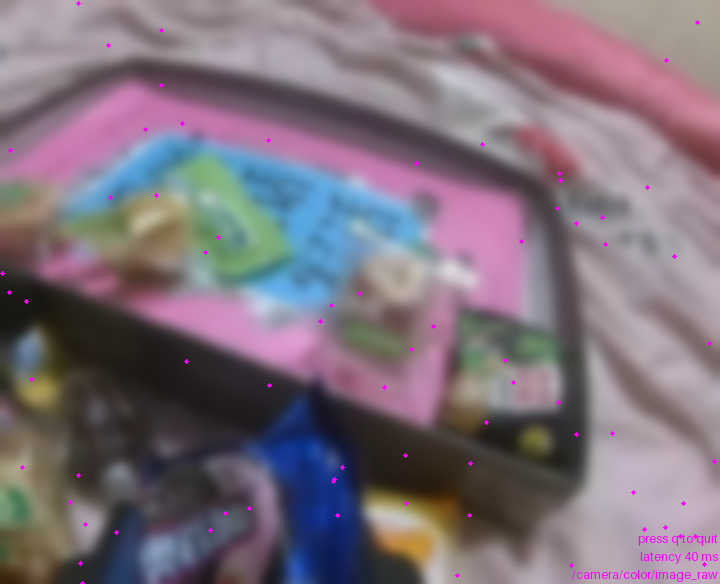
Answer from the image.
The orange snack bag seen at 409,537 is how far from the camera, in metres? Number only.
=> 0.122
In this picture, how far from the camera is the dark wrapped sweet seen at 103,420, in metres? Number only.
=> 0.126
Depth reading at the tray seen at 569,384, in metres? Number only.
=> 0.179
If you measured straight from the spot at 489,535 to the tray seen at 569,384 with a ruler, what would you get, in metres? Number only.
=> 0.065
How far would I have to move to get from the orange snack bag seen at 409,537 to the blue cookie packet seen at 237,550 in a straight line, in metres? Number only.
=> 0.055
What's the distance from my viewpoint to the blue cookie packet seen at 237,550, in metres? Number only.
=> 0.085
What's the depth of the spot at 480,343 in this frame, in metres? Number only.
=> 0.183
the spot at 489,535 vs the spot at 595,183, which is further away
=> spot at 595,183
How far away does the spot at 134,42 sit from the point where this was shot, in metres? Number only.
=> 0.402
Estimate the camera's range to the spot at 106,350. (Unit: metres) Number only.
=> 0.150
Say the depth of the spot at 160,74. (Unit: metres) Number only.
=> 0.317
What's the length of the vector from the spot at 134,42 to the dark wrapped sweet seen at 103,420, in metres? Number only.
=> 0.414
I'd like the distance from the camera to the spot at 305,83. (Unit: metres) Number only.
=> 0.392
